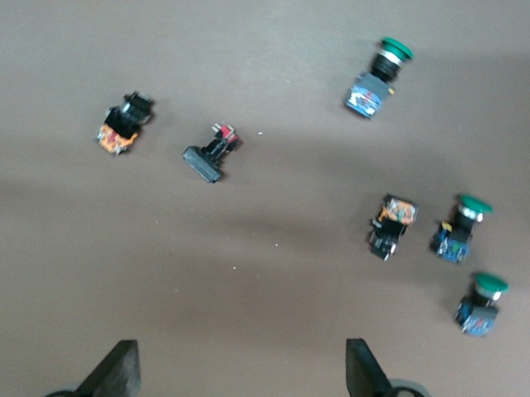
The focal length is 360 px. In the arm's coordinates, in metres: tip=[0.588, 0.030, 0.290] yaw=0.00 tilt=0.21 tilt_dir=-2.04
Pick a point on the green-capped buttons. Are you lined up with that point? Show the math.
Green-capped buttons: pixel (457, 235)
Where the gripper would land: (276, 197)
Error right in the image ≈ 0.216 m
Error up in the image ≈ -0.037 m
Image right, in the arm's axes = (cos(yaw), sin(yaw)) = (cos(0.00), sin(0.00)) = (1.000, 0.000)
Image up, in the arm's axes = (-sin(yaw), cos(yaw)) = (0.000, 1.000)
Move = error right × image right + error up × image up = 0.216 × (1.000, 0.000) + (-0.037) × (0.000, 1.000) = (0.216, -0.037) m
Target = tip + move = (0.588, 0.030) + (0.216, -0.037) = (0.804, -0.007) m
Distance to move = √(0.216² + (-0.037)²) = 0.219 m
Lined up (within 0.02 m)? 0.219 ≥ 0.02, so no
